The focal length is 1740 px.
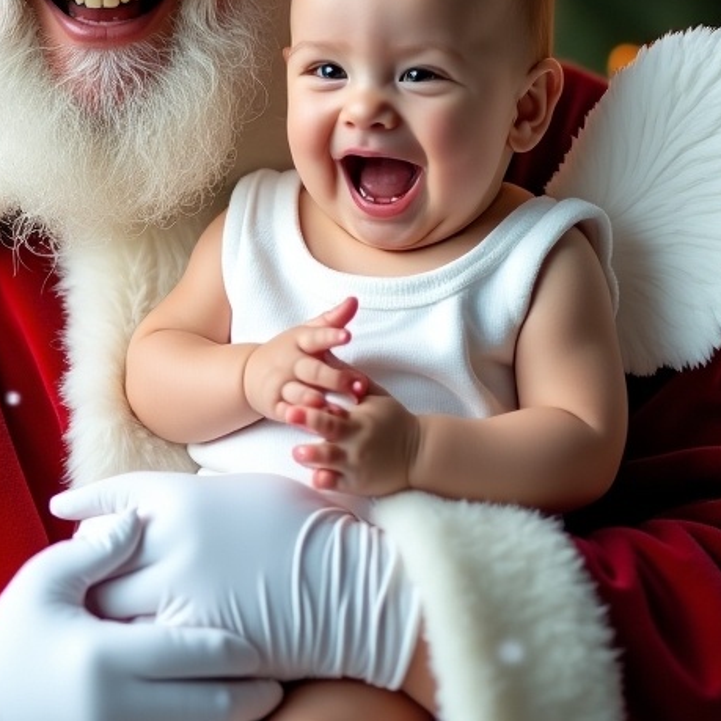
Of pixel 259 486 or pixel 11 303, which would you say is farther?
pixel 11 303

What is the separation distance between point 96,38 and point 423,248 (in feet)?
1.46

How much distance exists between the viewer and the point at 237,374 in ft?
4.90

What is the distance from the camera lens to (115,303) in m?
1.74

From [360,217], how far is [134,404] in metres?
0.29

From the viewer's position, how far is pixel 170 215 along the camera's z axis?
1.81 metres

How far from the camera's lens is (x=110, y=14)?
68.9 inches

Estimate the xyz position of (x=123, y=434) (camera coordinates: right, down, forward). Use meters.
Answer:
(-0.22, 0.07, 1.64)

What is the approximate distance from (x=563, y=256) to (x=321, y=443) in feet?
0.97

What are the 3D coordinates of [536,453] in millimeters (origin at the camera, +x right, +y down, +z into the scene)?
(144, 75, 1464)

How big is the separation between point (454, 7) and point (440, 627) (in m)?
0.51

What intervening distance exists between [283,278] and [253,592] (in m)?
0.31

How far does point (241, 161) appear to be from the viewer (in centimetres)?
181

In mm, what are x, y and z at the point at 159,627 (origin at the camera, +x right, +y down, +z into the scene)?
(-158, 208, 1376)

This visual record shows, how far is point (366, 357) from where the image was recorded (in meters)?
1.49

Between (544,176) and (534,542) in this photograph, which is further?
(544,176)

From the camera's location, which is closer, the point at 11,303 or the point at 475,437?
the point at 475,437

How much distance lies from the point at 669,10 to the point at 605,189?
1298 millimetres

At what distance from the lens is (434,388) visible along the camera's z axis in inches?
59.0

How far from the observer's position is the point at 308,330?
139cm

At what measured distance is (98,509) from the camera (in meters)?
1.49
